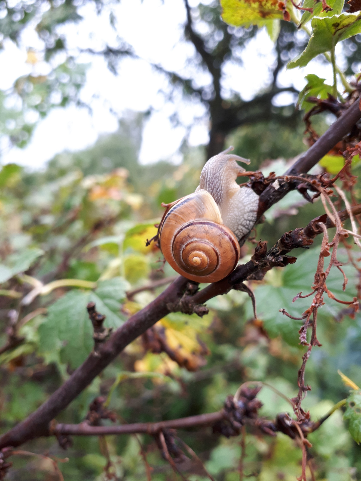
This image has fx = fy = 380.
To grasp the snail shell, the gripper must open about 2.0 centimetres.
Comparing how far the brown stem located at (136, 426) and the snail shell are from the camera, the farther is the brown stem.
The width across the brown stem located at (136, 426) works out to 0.3 centimetres.
The brown stem located at (136, 426) lies at a distance from the green leaf located at (77, 323) of about 4.0 centimetres.
The z-distance from the camera to the green leaf located at (77, 323) is 13.4 centimetres.
